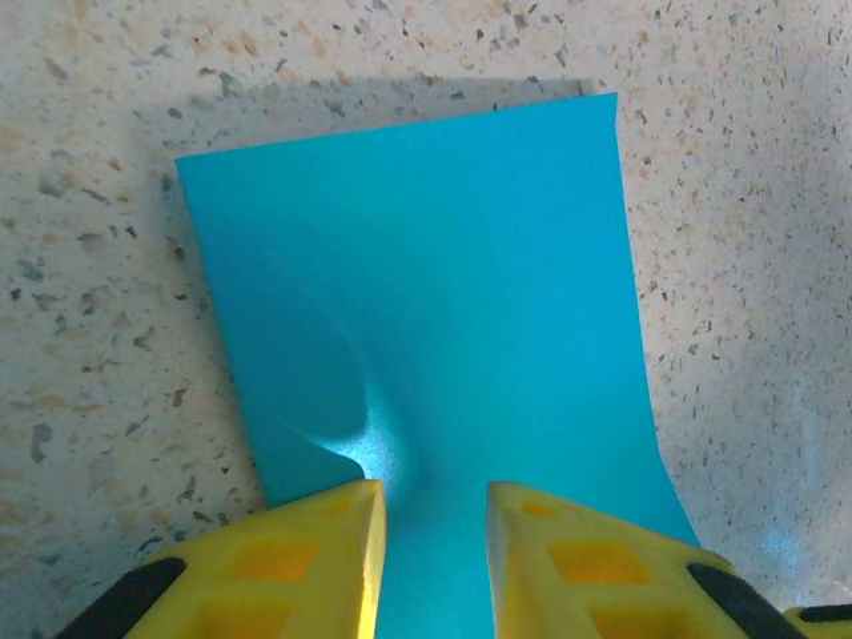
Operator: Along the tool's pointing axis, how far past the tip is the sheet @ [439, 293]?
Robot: 2.4 centimeters
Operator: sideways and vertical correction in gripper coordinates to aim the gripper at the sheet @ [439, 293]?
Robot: right 0.1 centimeters, up 3.2 centimeters
